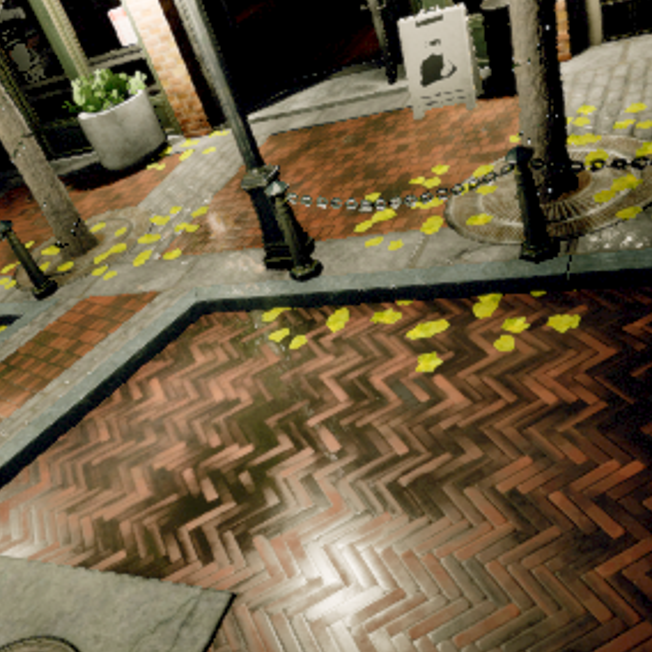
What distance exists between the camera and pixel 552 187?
20.5ft

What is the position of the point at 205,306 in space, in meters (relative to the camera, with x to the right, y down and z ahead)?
(-1.13, -0.15, 6.91)

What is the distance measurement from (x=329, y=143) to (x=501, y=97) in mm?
2049

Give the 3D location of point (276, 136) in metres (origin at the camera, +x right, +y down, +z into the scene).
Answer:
(-0.67, -2.45, 10.21)

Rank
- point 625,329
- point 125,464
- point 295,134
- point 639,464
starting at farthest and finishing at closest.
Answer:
point 295,134 → point 125,464 → point 625,329 → point 639,464

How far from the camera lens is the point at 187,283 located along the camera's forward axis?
7.30m

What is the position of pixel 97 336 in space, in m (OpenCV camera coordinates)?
(-2.18, 0.13, 7.03)

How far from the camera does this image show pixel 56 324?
297 inches

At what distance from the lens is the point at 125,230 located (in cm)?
904

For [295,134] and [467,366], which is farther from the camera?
[295,134]

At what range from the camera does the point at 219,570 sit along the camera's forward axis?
4.21 m

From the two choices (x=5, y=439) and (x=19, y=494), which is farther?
(x=5, y=439)

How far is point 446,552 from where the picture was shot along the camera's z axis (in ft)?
12.5

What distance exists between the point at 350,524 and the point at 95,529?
6.14 ft

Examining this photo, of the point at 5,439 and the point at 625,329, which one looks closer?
the point at 625,329

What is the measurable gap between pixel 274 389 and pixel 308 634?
89.3 inches

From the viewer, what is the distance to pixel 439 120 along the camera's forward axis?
28.7ft

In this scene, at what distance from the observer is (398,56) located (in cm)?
1064

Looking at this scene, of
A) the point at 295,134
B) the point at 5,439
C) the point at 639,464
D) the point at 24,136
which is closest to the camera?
the point at 639,464

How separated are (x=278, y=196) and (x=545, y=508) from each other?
11.3 feet

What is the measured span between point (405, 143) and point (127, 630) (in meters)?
6.17

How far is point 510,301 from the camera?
5564mm

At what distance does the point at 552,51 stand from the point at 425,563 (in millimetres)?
3983
